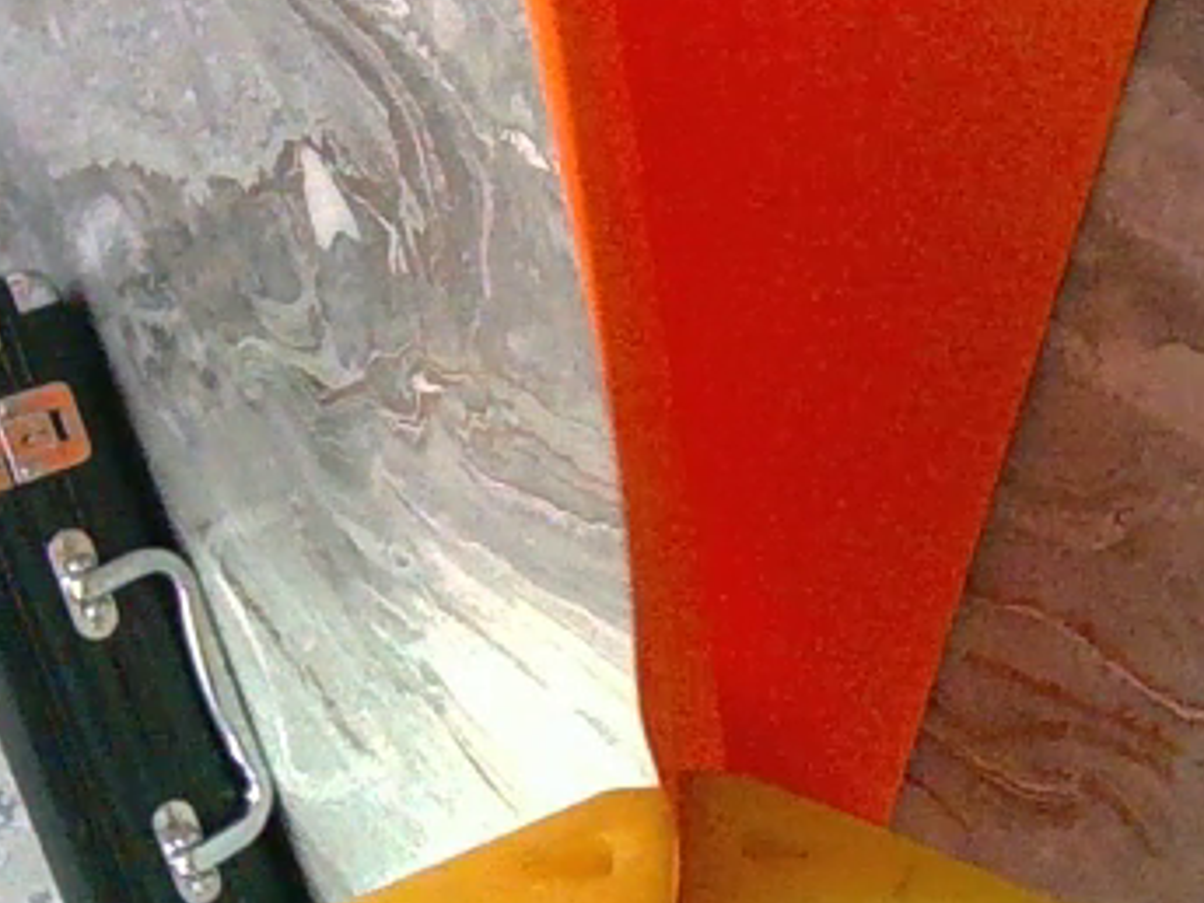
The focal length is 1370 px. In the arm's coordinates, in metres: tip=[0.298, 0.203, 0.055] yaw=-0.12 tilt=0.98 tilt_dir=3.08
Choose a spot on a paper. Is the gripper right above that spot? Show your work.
Paper: at (869, 194)
Where the gripper would land: (1077, 623)
Error right in the image ≈ -0.013 m
Error up in the image ≈ 0.037 m
Image right, in the arm's axes = (cos(yaw), sin(yaw)) = (cos(-0.12), sin(-0.12)) = (0.993, -0.120)
Image up, in the arm's axes = (-sin(yaw), cos(yaw)) = (0.120, 0.993)
Move = error right × image right + error up × image up = -0.013 × (0.993, -0.120) + 0.037 × (0.120, 0.993) = (-0.008, 0.038) m
Target = tip + move = (0.298, 0.203) + (-0.008, 0.038) = (0.290, 0.241) m
Distance to move = √((-0.008)² + 0.038²) = 0.039 m
Lined up (within 0.02 m)? 0.039 ≥ 0.02, so no
